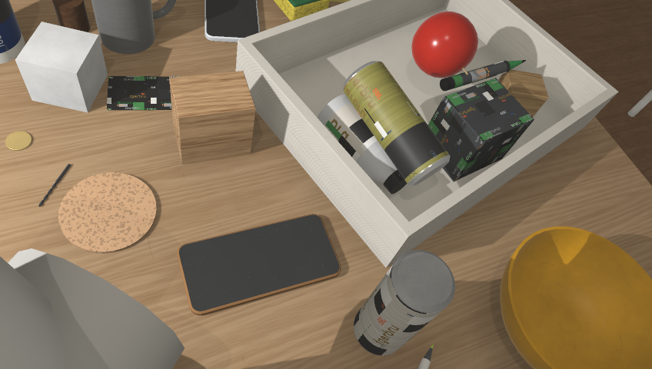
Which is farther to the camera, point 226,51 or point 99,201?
point 226,51

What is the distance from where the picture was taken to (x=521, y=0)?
2340 millimetres

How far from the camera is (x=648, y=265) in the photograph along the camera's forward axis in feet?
2.038

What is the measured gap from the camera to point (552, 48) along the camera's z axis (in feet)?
2.323

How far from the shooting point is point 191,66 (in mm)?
652

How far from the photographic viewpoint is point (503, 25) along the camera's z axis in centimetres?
75.4

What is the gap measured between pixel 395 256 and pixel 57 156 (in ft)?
1.236

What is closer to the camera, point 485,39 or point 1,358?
point 1,358

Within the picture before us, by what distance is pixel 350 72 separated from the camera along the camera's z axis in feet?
2.293

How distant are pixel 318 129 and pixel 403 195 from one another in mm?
138

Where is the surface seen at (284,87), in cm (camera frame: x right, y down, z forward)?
(-4.6, -10.8, 56.2)

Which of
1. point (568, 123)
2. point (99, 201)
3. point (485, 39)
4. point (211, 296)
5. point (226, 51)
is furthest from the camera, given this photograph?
point (485, 39)

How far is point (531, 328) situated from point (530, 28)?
42.2cm

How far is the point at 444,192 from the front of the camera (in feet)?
2.026

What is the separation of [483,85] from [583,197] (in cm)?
20.5

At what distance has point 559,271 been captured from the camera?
1.863 feet

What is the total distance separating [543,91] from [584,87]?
0.238 ft

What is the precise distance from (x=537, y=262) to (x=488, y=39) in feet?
1.254

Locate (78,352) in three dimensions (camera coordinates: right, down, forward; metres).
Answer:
(-0.112, 0.076, 0.229)

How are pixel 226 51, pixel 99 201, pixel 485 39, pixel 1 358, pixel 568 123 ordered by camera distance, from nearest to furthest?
pixel 1 358 < pixel 99 201 < pixel 568 123 < pixel 226 51 < pixel 485 39

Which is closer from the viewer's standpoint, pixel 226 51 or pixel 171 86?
pixel 171 86

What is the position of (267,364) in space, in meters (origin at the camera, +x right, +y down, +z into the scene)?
(-0.055, 0.167, 0.472)

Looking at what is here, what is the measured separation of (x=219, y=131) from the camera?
54.1cm
